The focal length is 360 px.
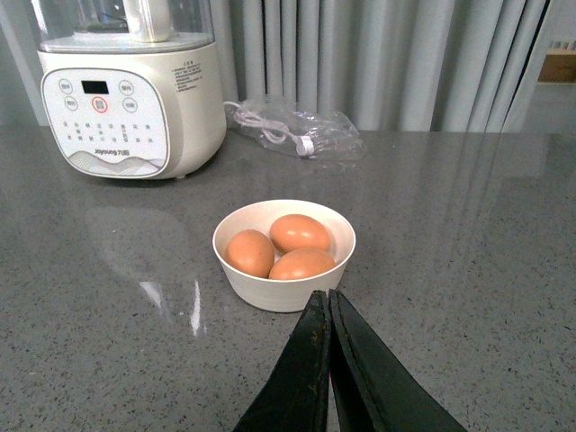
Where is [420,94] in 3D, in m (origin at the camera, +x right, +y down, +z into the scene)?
(0.248, -0.238, 0.672)

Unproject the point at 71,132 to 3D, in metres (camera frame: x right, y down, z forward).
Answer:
(-0.269, -0.108, 0.439)

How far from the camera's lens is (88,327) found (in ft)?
0.920

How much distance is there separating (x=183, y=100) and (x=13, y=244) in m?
0.244

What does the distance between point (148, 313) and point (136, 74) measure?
0.871 ft

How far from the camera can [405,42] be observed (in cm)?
64.0

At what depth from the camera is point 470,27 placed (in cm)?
61.4

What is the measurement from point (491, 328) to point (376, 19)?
1.744 feet

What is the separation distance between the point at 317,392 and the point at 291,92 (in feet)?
2.186

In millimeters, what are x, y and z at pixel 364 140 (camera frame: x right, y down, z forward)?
(140, -147, 660)

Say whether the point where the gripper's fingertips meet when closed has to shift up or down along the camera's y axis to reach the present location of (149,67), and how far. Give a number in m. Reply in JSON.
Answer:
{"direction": "up", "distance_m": 0.194}

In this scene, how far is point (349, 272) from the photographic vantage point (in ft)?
1.109

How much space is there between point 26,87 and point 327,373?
33.74 inches

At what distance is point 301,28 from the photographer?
606 millimetres

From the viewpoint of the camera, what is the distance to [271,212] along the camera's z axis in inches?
13.88

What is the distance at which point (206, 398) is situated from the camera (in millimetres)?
230

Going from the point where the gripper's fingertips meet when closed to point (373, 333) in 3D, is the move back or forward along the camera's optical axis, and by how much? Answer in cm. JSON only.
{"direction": "back", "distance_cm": 2.0}

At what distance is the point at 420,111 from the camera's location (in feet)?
2.257

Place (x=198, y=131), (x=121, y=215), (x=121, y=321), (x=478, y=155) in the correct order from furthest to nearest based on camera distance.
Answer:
(x=478, y=155), (x=198, y=131), (x=121, y=215), (x=121, y=321)

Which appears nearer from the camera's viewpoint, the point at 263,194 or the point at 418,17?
the point at 263,194

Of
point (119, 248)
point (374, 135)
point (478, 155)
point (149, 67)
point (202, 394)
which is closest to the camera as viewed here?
point (202, 394)

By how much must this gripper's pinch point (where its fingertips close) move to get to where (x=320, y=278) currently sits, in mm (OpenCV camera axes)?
(16, 20, 162)

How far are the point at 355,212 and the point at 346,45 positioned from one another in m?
0.369

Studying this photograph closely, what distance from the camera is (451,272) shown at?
1.105ft

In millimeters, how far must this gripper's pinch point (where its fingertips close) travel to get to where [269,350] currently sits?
179

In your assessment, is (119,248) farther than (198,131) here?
No

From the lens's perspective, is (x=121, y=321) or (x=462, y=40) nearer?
(x=121, y=321)
